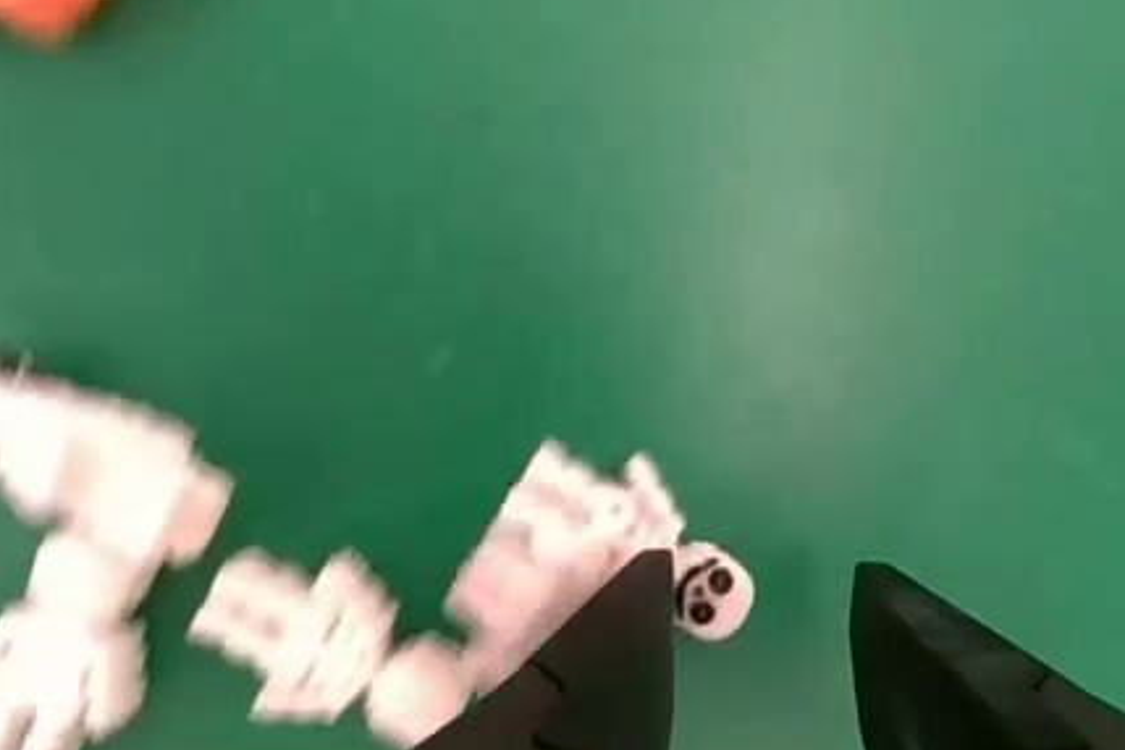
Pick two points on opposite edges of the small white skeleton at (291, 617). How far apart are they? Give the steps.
Real size ≈ 2.3 cm
Endpoints: (239, 554), (356, 696)
Apparent size = √((356 − 239)² + (696 − 554)²) = 184 px
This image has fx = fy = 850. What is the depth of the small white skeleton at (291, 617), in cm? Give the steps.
Depth = focal length × real size / apparent size = 850 × 2.3 / 184 = 10.6 cm
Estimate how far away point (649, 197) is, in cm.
11.5
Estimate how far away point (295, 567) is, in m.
0.114
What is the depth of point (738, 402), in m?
0.119
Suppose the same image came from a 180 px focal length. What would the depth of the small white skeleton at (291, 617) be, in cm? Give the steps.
Depth = focal length × real size / apparent size = 180 × 2.3 / 184 = 2.2 cm
